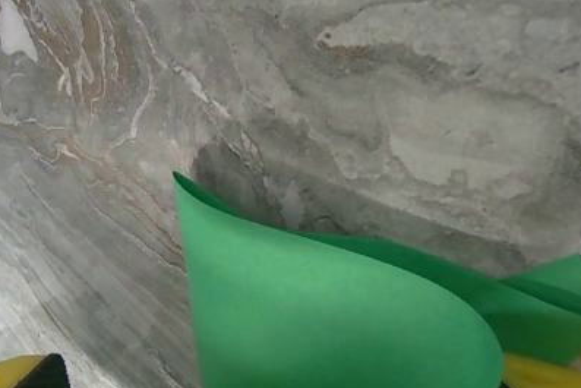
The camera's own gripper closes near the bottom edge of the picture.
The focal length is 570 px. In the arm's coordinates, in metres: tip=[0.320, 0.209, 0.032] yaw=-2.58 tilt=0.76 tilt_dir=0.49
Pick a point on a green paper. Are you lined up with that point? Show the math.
Green paper: pixel (350, 350)
Where the gripper would land if lowered straight down: (333, 319)
Error right in the image ≈ 0.004 m
Error up in the image ≈ -0.005 m
Image right, in the arm's axes = (cos(yaw), sin(yaw)) = (cos(-2.58), sin(-2.58)) = (-0.846, -0.533)
Image up, in the arm's axes = (-sin(yaw), cos(yaw)) = (0.533, -0.846)
Move = error right × image right + error up × image up = 0.004 × (-0.846, -0.533) + (-0.005) × (0.533, -0.846) = (-0.006, 0.002) m
Goal = tip + move = (0.320, 0.209) + (-0.006, 0.002) = (0.314, 0.211) m
Length of the move = √((-0.006)² + 0.002²) = 0.006 m
Lined up (within 0.02 m)? 0.006 < 0.02, so yes
